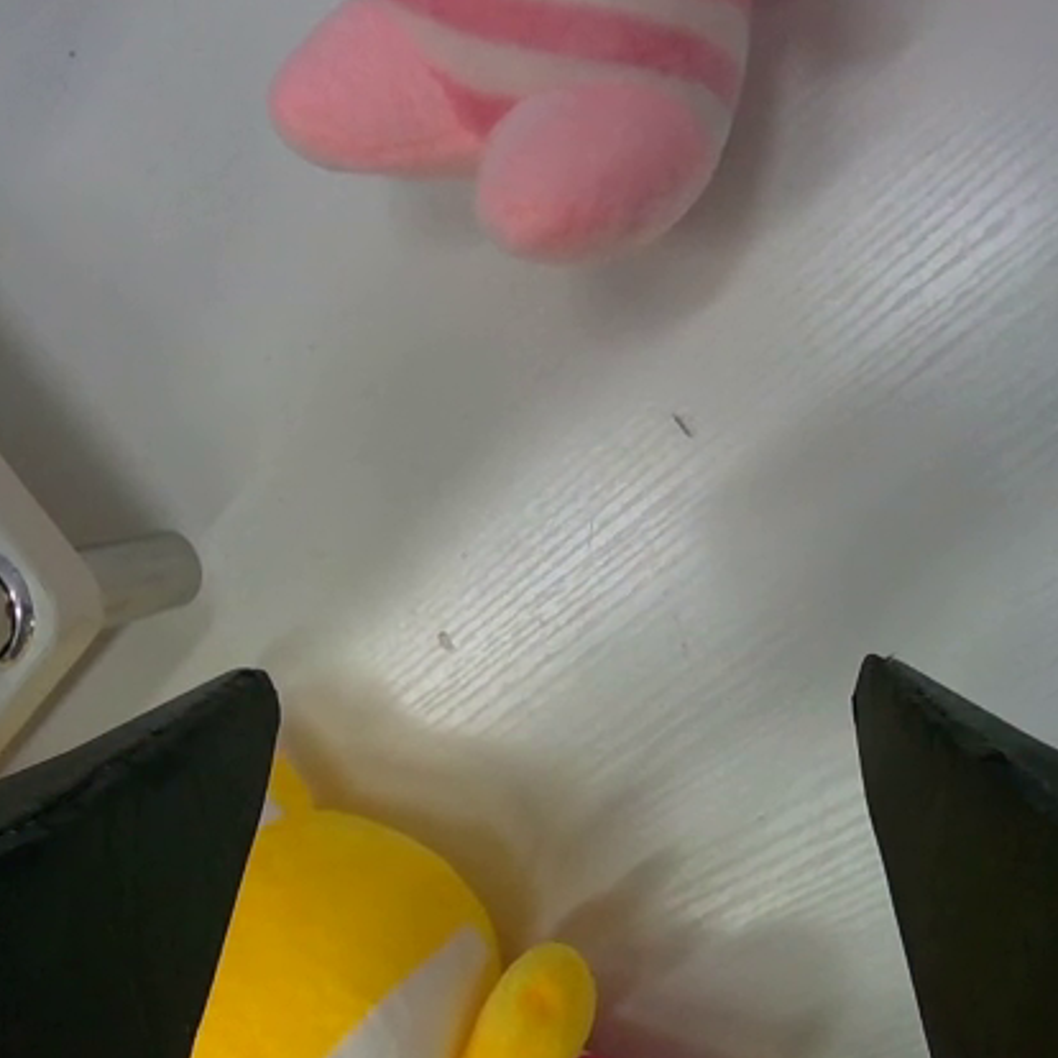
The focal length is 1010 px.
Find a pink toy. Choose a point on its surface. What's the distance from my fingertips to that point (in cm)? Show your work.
Where the fingertips would meet: at (562, 687), depth ≈ 14.9 cm
Pink toy: at (560, 70), depth ≈ 18.8 cm
Ahead = object depth - fingertip depth = 18.8 - 14.9 = 3.9 cm
Right of the fingertips ≈ -0.2 cm
Down from the fingertips ≈ -11.0 cm
Straight-line distance = √(ahead² + right² + down²) = √(3.9² + (-0.2)² + (-11.0)²) = 11.7 cm
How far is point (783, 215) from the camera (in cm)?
24.2
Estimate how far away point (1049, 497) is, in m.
0.231
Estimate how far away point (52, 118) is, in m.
0.304
